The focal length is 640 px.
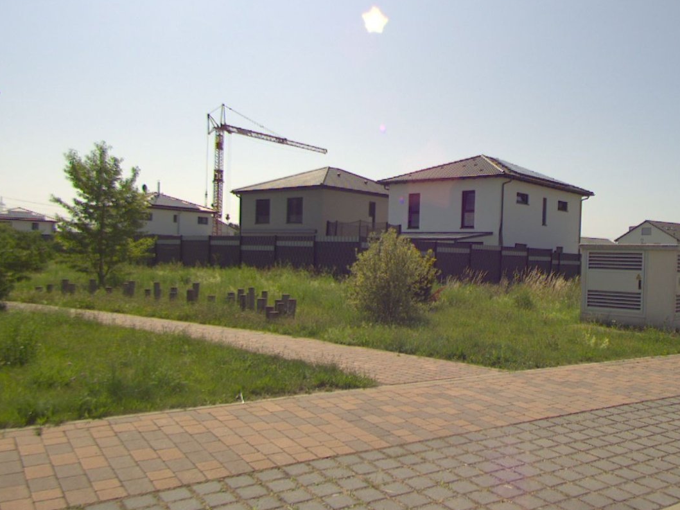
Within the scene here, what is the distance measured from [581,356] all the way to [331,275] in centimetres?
1435

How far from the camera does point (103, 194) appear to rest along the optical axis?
2349 cm

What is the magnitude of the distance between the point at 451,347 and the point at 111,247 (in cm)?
1761

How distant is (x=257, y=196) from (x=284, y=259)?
1007 inches

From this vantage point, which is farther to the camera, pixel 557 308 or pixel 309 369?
pixel 557 308

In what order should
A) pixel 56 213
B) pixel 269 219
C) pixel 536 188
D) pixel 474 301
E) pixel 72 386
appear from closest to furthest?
pixel 72 386
pixel 474 301
pixel 56 213
pixel 536 188
pixel 269 219

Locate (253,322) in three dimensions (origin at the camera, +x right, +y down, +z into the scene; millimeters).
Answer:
(-1588, 1234, 12283)

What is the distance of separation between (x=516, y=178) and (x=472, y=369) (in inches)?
1229

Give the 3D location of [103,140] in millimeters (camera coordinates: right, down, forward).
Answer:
(-8188, -3839, 23706)

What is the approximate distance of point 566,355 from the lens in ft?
28.5

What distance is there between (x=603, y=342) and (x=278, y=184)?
1624 inches

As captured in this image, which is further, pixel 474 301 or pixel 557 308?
pixel 474 301

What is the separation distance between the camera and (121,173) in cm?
2454

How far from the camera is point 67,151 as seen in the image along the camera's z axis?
76.5 ft

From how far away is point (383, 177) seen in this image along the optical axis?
139 feet

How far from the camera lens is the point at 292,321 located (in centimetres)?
1178

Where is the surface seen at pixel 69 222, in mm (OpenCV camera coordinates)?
(-8902, -1023, 22547)

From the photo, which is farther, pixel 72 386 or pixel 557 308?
pixel 557 308

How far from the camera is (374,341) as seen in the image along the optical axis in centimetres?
997

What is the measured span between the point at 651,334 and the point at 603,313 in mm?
2695

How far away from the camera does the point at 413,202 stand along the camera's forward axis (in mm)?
43775

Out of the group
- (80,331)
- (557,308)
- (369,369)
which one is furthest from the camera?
(557,308)

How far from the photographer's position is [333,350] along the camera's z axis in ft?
30.3
